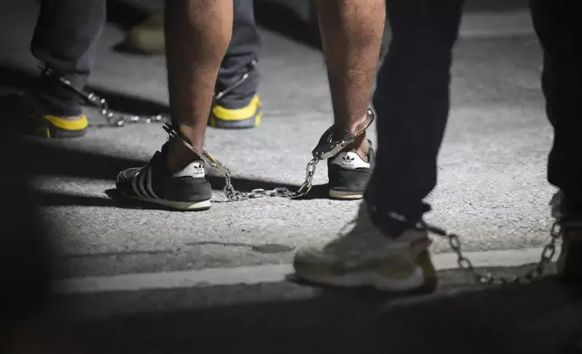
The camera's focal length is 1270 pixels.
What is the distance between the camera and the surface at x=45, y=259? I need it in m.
2.356 m.

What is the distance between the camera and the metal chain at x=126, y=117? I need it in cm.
342.1 cm.

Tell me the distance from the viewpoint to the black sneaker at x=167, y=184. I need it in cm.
273.3 cm.

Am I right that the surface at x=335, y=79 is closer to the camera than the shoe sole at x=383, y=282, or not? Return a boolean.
False

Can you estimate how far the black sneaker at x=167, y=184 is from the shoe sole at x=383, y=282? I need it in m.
0.623 m.

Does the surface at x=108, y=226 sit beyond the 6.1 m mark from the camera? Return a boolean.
False

